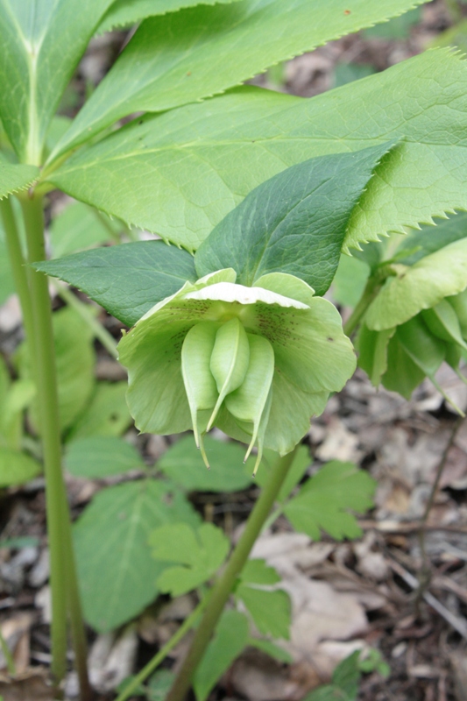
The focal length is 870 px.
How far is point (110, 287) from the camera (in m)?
0.20
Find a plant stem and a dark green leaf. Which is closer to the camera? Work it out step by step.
Plant stem: at (53, 455), depth ≈ 29.7 cm
Dark green leaf: at (292, 221), depth ≈ 20.4 cm
Compare the depths: 20.4 < 29.7
Closer: dark green leaf
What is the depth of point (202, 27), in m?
0.28
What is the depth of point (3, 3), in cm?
28.1
